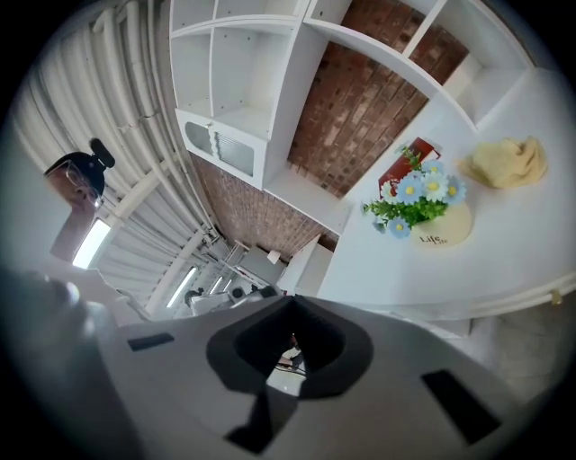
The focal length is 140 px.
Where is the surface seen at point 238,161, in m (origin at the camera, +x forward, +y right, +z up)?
(0.635, -0.281, 0.345)

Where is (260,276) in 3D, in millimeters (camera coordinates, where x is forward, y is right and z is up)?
(2411, -593, -893)

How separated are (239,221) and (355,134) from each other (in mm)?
2064

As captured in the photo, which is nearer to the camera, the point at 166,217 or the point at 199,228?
the point at 166,217

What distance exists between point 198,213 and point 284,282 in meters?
1.868

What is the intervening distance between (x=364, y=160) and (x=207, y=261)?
15.449ft

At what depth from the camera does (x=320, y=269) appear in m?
1.210

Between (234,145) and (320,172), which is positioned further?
(320,172)

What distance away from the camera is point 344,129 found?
1.874 ft

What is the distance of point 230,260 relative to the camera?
2.942m

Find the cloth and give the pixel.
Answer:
(508, 163)

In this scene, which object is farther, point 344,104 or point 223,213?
point 223,213

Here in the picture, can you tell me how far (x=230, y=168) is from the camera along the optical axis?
0.701 m

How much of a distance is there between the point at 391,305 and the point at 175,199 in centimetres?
224.2

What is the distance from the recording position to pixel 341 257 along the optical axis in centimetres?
59.9

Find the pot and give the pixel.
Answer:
[446,233]

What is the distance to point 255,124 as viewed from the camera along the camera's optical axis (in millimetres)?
509

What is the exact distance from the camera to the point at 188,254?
270.3 centimetres

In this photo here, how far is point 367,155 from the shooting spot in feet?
2.026
